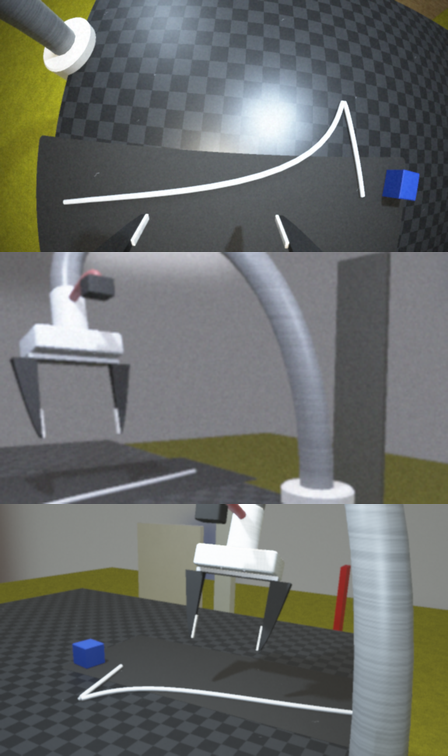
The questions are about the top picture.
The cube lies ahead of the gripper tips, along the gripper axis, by 4.5 cm.
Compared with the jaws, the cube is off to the right.
